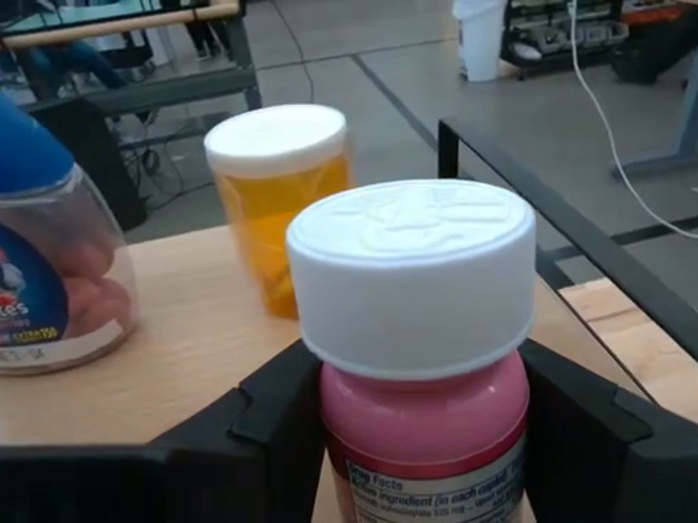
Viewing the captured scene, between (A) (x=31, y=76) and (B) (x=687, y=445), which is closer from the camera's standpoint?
(B) (x=687, y=445)

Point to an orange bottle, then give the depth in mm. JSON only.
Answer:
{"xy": [279, 196], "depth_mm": 147}

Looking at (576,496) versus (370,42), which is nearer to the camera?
(576,496)

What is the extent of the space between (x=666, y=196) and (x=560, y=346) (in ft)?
7.780

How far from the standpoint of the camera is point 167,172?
283.9 cm

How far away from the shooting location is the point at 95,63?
272.1 cm

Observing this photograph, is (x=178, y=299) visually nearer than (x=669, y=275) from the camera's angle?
Yes

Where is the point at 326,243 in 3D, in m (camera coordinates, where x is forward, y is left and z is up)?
(0.069, 0.003, 0.003)

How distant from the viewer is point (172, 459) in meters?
0.038

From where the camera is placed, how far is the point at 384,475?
0.072 m

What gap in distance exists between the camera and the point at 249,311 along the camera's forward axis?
183mm

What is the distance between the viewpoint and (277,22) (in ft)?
15.096

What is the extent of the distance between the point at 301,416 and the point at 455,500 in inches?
1.08

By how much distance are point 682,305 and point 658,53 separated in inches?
151.01

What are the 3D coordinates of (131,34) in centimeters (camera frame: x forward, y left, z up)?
(290.4, 130.9, 137.5)

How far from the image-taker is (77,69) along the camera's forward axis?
107.55 inches

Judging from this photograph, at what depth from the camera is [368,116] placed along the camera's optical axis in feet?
10.256

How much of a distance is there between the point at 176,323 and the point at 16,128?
0.082 m

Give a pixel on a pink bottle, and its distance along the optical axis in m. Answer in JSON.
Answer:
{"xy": [419, 392], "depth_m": 0.070}
